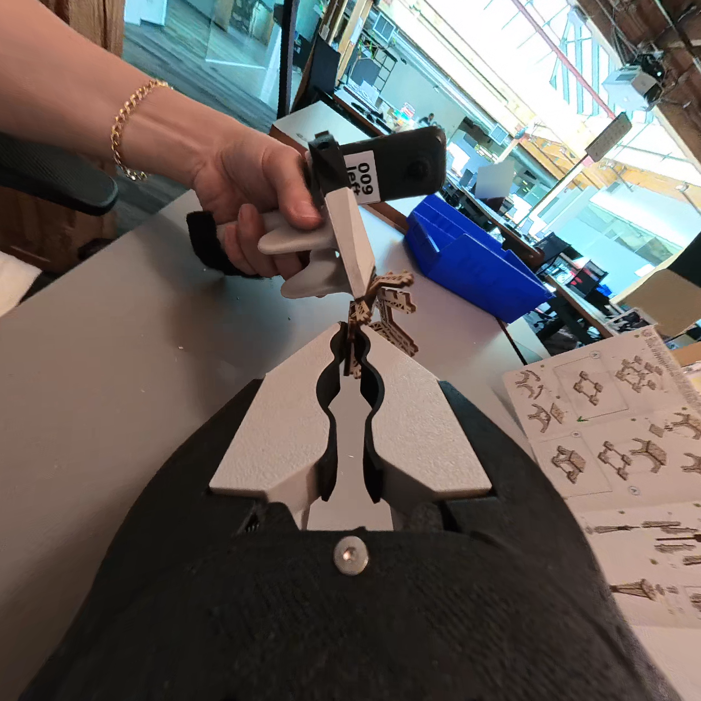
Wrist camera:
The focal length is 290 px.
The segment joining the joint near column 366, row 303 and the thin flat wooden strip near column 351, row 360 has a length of 2.7 cm.
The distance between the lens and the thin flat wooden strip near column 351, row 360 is 13.6 cm.
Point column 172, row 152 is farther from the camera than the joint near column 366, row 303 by 6.6 cm.
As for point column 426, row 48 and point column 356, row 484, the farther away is point column 426, row 48.
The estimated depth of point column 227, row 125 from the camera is 20.0 cm.
